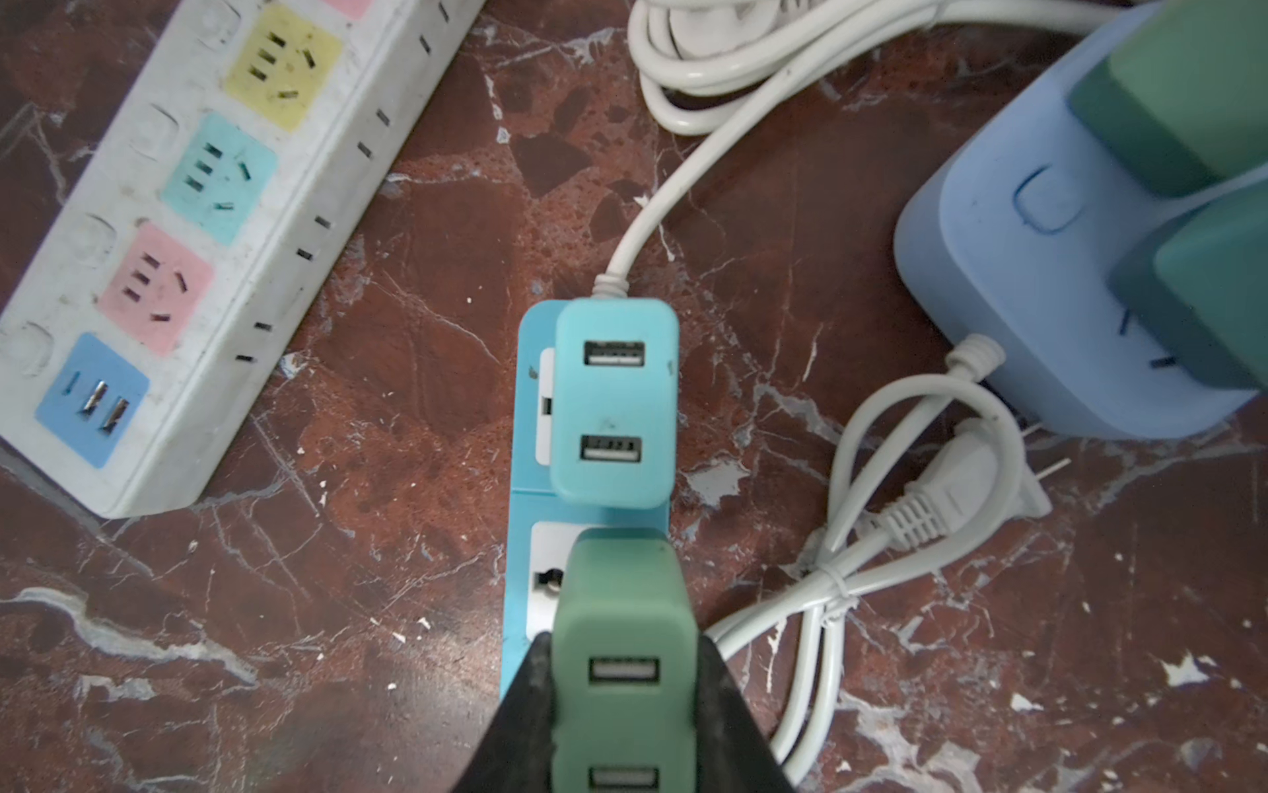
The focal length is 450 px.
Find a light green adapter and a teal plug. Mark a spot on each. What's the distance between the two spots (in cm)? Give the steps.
Light green adapter: at (627, 634), depth ≈ 7.8 cm
Teal plug: at (614, 403), depth ≈ 9.0 cm
Difference in the image plane ≈ 3.8 cm
Depth difference = 9.0 − 7.8 = 1.2 cm
Distance = √(difference in the image plane² + depth difference²) = √(3.8² + 1.2²) = 4.0 cm
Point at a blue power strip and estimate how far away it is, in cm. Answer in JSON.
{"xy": [539, 507], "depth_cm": 13.0}
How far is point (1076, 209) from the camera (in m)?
0.125
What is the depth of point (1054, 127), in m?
0.127
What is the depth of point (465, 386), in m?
0.173
